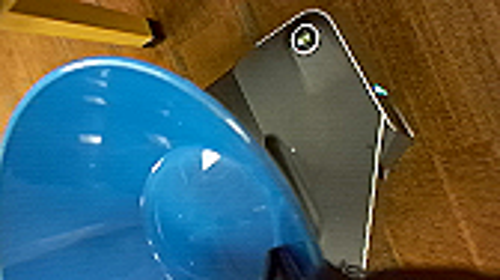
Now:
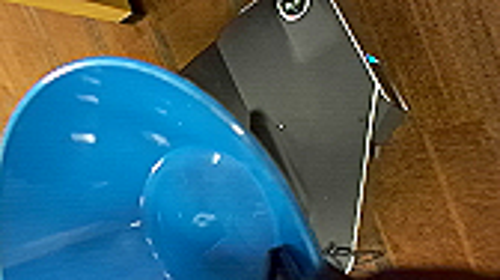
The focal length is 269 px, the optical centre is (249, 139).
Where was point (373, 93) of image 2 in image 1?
[379, 122]
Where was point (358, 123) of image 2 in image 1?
[366, 150]
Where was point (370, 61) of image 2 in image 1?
[376, 91]
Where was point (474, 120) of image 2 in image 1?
[483, 142]
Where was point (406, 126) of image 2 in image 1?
[415, 147]
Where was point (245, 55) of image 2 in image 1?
[260, 84]
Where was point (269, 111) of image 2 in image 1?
[282, 136]
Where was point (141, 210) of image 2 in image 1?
moved
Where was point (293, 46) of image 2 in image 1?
[304, 77]
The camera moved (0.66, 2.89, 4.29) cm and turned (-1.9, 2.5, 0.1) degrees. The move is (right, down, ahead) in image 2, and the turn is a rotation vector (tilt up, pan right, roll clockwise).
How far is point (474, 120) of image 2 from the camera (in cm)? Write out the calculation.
In image 1: (483, 142)
Lens distortion: small
Without the rotation = (483, 142) rotated by (1.9, -2.5, -0.1) degrees = (463, 133)
Shift in y = 133 − 120 = 13 px
Pixels from centre = 133 − 139 = -6 px
Depth = (focal length × move down − pixels from centre × move ahead) ÷ shift = (269 × 2.89 − (-6) × 4.29) ÷ 13 = (777.41 − (-25.74)) ÷ 13 = 803.15 ÷ 13 = 61.8 cm
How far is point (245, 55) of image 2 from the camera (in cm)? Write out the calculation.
In image 1: (260, 84)
Lens distortion: small
Without the rotation = (260, 84) rotated by (1.9, -2.5, -0.1) degrees = (248, 75)
Shift in y = 75 − 55 = 20 px
Pixels from centre = 75 − 139 = -64 px
Depth = (focal length × move down − pixels from centre × move ahead) ÷ shift = (269 × 2.89 − (-64) × 4.29) ÷ 20 = (777.41 − (-274.56)) ÷ 20 = 1051.97 ÷ 20 = 52.6 cm
